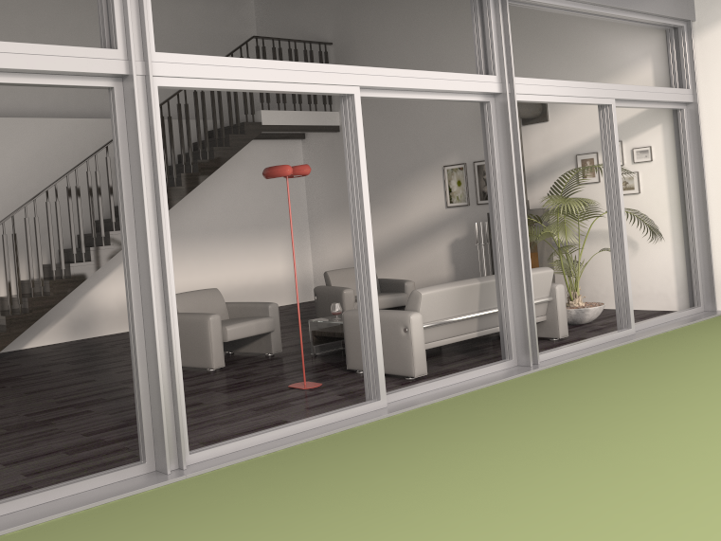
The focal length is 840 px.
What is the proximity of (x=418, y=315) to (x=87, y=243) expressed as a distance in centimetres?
600

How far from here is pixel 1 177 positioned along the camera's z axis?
10.6 m

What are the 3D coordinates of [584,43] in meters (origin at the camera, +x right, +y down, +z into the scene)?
(2.62, -2.67, 9.77)

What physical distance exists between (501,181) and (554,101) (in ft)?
3.18

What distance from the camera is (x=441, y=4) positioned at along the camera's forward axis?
445 inches

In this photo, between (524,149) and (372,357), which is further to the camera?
(524,149)

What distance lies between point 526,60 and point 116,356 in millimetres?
6079

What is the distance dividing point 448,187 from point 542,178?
5.05 ft

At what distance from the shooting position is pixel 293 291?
1372cm

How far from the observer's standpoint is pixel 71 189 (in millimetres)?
11217

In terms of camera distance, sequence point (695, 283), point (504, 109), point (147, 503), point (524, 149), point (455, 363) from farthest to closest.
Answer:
1. point (524, 149)
2. point (695, 283)
3. point (455, 363)
4. point (504, 109)
5. point (147, 503)

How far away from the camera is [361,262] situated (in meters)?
5.77

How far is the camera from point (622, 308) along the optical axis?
26.1 ft

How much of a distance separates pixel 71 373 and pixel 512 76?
5.20m

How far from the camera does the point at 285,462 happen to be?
4.75 meters

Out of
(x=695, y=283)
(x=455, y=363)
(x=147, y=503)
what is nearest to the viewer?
(x=147, y=503)

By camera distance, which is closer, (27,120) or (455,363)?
(455,363)

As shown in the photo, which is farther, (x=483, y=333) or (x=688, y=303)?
(x=688, y=303)

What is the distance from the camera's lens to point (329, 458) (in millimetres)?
4778

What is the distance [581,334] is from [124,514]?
534 centimetres

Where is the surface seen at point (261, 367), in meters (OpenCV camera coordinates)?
(-0.93, 0.90, 7.94)

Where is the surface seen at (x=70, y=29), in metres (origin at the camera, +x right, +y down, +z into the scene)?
(-4.33, -3.59, 12.22)

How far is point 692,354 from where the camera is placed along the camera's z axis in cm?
685
